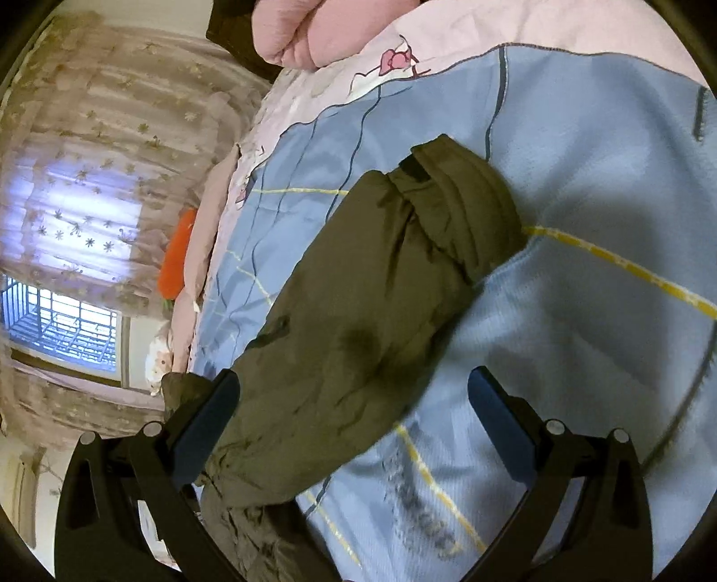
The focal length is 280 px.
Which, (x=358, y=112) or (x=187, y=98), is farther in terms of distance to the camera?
(x=187, y=98)

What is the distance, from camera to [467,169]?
12.8cm

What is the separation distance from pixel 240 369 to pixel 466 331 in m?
0.246

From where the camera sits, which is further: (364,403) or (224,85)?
(224,85)

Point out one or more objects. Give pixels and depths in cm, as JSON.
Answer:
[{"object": "cuff", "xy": [462, 205], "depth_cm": 12.2}]

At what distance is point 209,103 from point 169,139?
29.5cm

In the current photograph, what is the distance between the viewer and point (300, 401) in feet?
0.634

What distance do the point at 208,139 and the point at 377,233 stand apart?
59.73 inches

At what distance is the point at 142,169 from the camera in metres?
1.036

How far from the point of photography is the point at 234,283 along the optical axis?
1.708 ft

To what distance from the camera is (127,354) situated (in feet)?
4.241

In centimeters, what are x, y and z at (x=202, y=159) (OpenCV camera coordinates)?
(-82.8, -72.0, 120.2)

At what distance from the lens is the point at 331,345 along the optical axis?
0.583 ft

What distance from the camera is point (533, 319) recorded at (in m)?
0.111

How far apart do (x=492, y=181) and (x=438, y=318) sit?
0.077 meters

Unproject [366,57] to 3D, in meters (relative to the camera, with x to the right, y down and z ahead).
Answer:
(0.017, -0.358, 0.306)

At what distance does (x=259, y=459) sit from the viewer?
201mm
